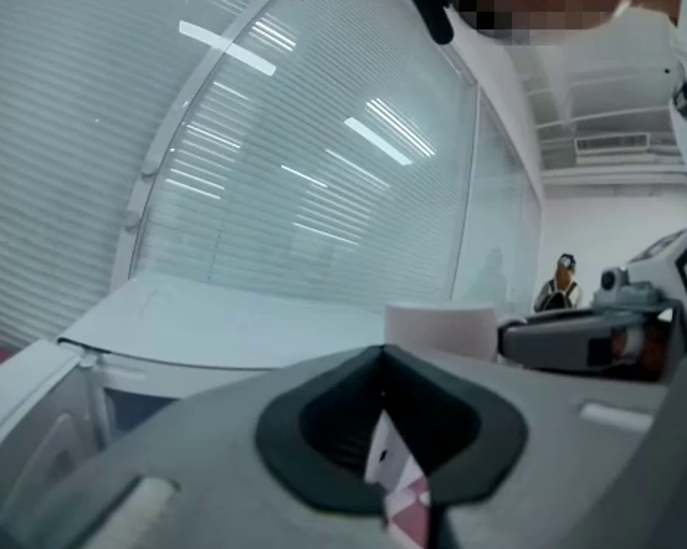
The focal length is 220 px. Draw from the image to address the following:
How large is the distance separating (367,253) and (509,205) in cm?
164.4

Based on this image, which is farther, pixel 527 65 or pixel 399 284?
pixel 527 65

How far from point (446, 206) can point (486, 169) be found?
2.090ft

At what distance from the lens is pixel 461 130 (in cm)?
95.2

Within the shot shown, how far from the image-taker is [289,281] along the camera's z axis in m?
0.550

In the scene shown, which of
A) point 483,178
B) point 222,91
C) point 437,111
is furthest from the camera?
point 483,178

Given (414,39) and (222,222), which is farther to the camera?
(414,39)

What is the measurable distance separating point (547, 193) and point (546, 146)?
29.09 inches

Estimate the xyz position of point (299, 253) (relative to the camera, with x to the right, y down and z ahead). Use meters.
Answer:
(-0.111, -0.050, 0.556)

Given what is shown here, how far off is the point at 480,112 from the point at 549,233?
8.229 feet

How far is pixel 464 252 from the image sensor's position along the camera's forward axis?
3.566 ft

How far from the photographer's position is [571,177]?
1.931 metres

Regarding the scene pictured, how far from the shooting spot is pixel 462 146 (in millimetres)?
973

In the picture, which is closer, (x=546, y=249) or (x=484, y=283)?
(x=484, y=283)

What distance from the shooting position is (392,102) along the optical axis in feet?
2.152

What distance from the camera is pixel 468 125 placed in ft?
3.260

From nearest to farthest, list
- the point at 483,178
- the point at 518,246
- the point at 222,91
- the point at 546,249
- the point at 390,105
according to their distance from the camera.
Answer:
1. the point at 222,91
2. the point at 390,105
3. the point at 483,178
4. the point at 518,246
5. the point at 546,249

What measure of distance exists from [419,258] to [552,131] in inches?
133.73

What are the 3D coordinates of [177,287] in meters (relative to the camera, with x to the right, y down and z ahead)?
(-0.289, 0.031, 0.348)

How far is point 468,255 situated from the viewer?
1.130 meters

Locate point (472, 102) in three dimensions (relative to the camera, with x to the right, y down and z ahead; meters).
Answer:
(0.817, -1.082, 1.006)

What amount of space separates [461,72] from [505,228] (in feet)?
3.992

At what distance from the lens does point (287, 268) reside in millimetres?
543
